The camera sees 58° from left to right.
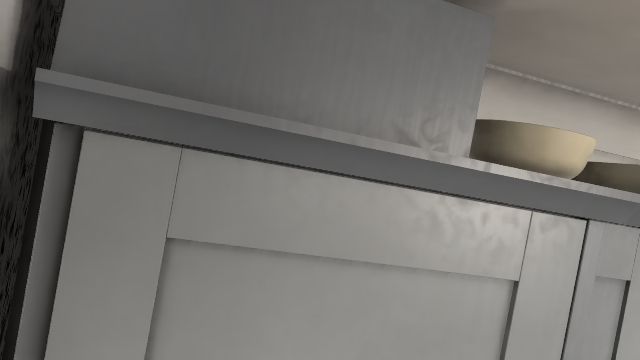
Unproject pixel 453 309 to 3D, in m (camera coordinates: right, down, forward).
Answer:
(0.148, 0.143, 0.637)

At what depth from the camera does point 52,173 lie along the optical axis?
1.636 ft

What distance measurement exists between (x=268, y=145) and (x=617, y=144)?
1019 millimetres

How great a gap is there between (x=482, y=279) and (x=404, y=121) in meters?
0.20

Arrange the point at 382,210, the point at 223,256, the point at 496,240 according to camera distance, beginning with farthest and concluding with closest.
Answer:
the point at 496,240
the point at 382,210
the point at 223,256

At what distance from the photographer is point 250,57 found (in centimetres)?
57.9

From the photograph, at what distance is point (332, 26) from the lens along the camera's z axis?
23.86 inches

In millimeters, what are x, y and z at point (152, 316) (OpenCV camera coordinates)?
(-153, 124, 525)

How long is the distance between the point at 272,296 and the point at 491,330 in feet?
0.87

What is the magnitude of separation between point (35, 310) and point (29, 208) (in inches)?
17.08

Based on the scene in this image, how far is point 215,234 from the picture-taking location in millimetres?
531

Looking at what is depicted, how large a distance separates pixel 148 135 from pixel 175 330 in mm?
181

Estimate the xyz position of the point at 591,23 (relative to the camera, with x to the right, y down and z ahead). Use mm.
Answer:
(341, -197, 724)

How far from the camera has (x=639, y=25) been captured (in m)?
0.70

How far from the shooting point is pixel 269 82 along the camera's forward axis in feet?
1.93

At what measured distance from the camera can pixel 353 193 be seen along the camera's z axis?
57.5 centimetres

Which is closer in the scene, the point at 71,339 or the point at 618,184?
the point at 71,339

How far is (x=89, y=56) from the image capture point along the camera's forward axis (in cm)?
52.8

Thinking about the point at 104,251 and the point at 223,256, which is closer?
the point at 104,251

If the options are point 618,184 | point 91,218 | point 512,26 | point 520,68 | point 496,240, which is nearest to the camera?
point 91,218

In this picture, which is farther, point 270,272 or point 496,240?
point 496,240

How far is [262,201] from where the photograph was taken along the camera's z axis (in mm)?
544

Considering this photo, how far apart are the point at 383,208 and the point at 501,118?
2.171 ft
